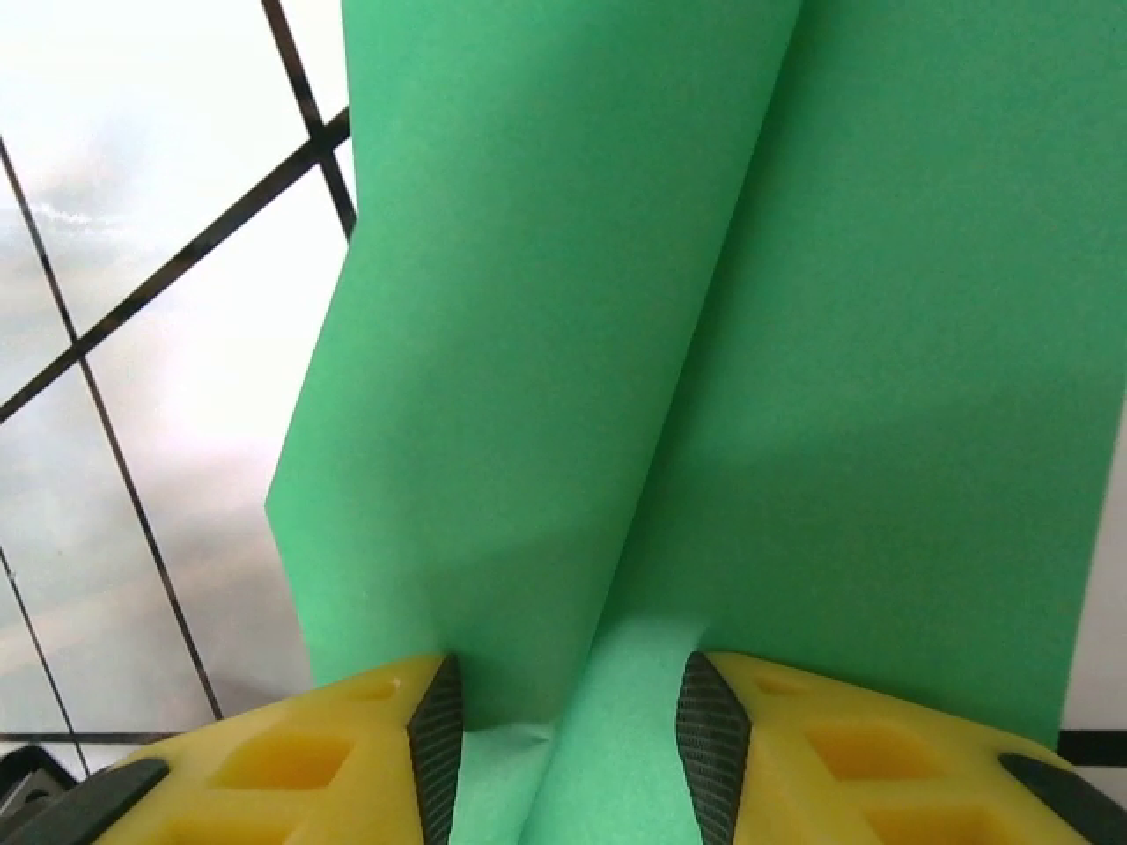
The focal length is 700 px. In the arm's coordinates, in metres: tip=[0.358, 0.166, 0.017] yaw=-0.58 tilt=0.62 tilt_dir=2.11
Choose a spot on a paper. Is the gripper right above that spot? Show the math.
Paper: pixel (707, 317)
Where the gripper would land: (596, 670)
Offset right in the picture ≈ 0.015 m
Offset up in the picture ≈ 0.049 m
Picture right, in the arm's axes = (cos(yaw), sin(yaw)) = (cos(-0.58), sin(-0.58)) = (0.836, -0.548)
Picture up, in the arm's axes = (-sin(yaw), cos(yaw)) = (0.548, 0.836)
Move = offset right * picture right + offset up * picture up = 0.015 * (0.836, -0.548) + 0.049 * (0.548, 0.836) = (0.039, 0.033) m
New position = tip + move = (0.358, 0.166) + (0.039, 0.033) = (0.397, 0.199) m
Distance to move = sqrt(0.039^2 + 0.033^2) = 0.051 m
Lined up (within 0.02 m)? 0.051 >= 0.02, so no
